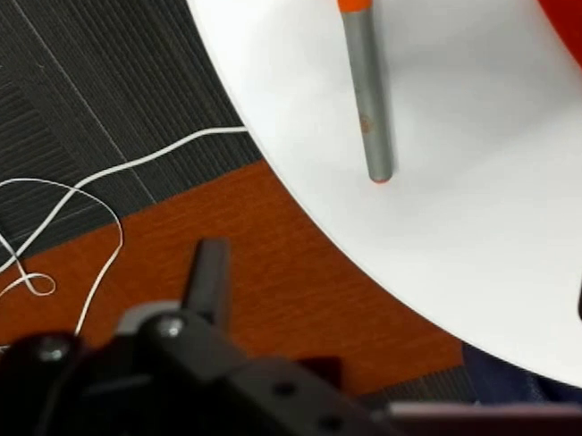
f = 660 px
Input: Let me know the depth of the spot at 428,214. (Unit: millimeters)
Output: 316
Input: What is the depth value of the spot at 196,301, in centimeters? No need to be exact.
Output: 13
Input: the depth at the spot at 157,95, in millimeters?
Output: 1024
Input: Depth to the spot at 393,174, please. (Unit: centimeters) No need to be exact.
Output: 30
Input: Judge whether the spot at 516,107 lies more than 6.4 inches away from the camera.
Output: Yes
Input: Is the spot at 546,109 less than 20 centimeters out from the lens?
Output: No
